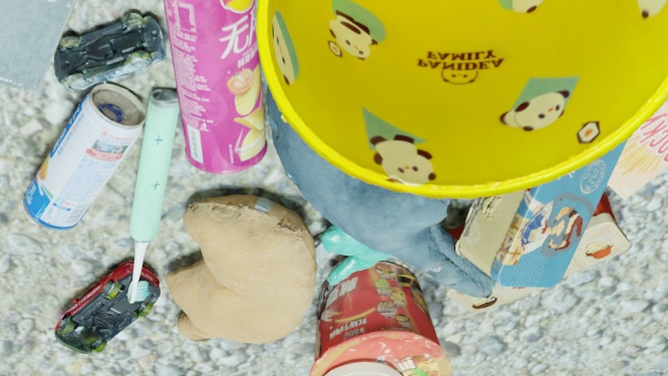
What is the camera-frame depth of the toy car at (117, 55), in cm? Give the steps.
Opposite edges: (54, 71), (162, 31)
Actual size across the view ~ 9.0 cm
Size in the image = sqrt((162 - 54)**2 + (71 - 31)**2) = 115 px
Focal length ~ 920 px
Distance = focal length * actual size / size in the image = 920 * 9.0 / 115 = 72.0 cm
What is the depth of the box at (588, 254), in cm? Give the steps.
Opposite edges: (447, 291), (624, 251)
Actual size across the view ~ 17.3 cm
Size in the image = sqrt((624 - 447)**2 + (291 - 251)**2) = 181 px
Distance = focal length * actual size / size in the image = 920 * 17.3 / 181 = 87.9 cm
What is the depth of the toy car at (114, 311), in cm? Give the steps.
Opposite edges: (64, 345), (154, 270)
Actual size across the view ~ 11.4 cm
Size in the image = sqrt((154 - 64)**2 + (345 - 270)**2) = 117 px
Distance = focal length * actual size / size in the image = 920 * 11.4 / 117 = 89.6 cm
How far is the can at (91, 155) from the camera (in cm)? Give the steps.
Opposite edges: (130, 90), (36, 222)
Actual size across the view ~ 13.7 cm
Size in the image = sqrt((130 - 36)**2 + (222 - 90)**2) = 162 px
Distance = focal length * actual size / size in the image = 920 * 13.7 / 162 = 77.8 cm
